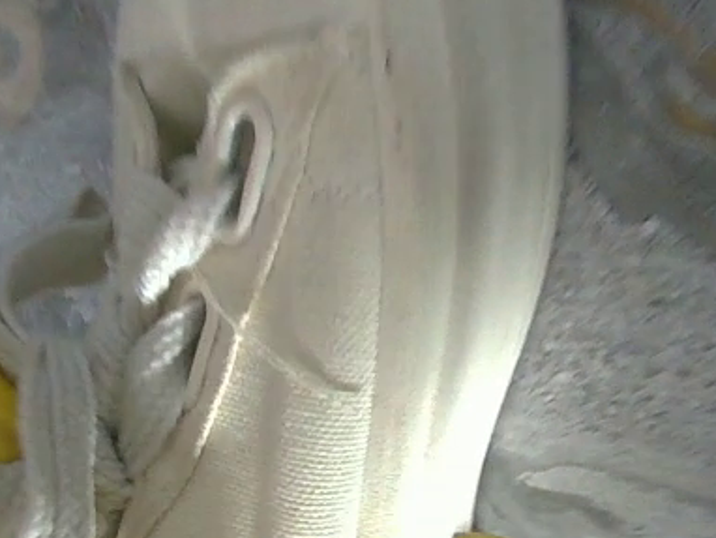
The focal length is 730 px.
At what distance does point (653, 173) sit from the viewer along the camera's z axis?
4.77 inches

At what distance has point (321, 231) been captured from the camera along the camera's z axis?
0.362 feet

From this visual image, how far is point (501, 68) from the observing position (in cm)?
11.4

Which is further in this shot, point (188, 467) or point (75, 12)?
point (75, 12)

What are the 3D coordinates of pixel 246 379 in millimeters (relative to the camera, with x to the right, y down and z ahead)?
(-17, 17, 115)

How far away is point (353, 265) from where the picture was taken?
0.363ft

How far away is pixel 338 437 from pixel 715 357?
0.063 m

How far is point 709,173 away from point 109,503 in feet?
0.362

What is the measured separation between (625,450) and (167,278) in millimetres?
86

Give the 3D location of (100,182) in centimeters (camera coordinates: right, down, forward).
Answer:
(-8.9, -3.0, 25.7)

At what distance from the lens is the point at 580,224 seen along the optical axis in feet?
0.432

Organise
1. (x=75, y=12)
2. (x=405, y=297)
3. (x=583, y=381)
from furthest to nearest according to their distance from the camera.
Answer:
(x=75, y=12)
(x=583, y=381)
(x=405, y=297)

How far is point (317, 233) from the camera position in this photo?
11.0 cm

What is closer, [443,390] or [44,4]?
[443,390]

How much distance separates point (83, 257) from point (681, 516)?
12.2cm

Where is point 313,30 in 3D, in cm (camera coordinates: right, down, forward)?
(-0.6, -3.3, 10.5)

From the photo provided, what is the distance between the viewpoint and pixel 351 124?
0.107 metres

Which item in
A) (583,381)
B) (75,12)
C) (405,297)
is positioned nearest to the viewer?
(405,297)

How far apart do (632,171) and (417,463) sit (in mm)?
62

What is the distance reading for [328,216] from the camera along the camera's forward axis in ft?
0.361

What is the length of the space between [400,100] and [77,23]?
191 millimetres

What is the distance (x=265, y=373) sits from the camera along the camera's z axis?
11.4cm

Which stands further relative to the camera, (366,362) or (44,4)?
(44,4)
